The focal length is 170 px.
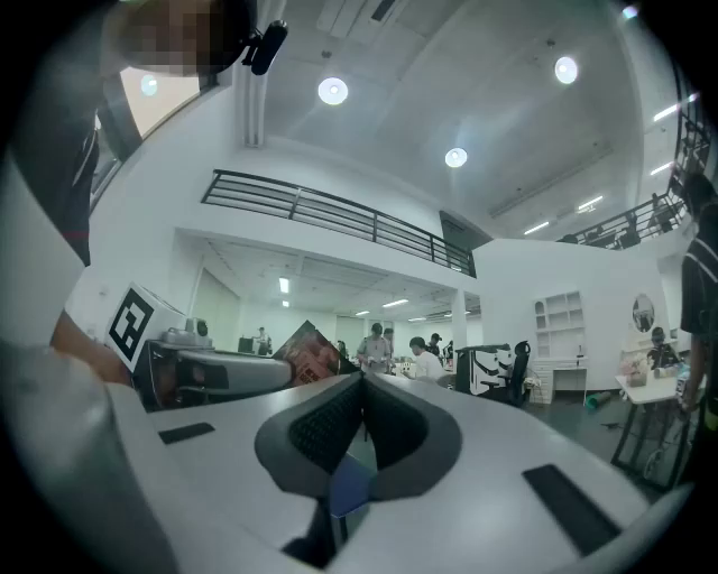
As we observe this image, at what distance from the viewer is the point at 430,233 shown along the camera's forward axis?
397.3cm

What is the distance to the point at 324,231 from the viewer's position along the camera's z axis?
2711 millimetres

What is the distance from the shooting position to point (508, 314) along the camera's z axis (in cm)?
317.2

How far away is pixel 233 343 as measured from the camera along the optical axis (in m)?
5.479

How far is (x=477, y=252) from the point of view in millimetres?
4309

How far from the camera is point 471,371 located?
260.0cm

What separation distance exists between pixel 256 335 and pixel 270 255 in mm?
4732

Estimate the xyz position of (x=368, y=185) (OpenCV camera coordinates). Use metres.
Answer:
(0.175, -2.531, 3.742)

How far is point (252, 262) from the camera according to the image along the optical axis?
3.416 m

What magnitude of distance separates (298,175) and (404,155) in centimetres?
297.9

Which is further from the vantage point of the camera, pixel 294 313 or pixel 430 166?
pixel 294 313

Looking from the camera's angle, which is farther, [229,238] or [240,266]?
[240,266]

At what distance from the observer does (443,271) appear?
11.853 feet

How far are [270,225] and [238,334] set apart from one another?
18.588 feet

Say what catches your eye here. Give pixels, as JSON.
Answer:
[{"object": "packet", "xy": [307, 351]}]

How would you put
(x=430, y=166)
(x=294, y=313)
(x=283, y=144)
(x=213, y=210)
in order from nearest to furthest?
(x=213, y=210) → (x=283, y=144) → (x=430, y=166) → (x=294, y=313)

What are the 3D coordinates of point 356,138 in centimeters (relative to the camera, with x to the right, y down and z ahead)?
(-12.7, -375.4, 338.6)

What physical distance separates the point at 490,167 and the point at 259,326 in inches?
399.49
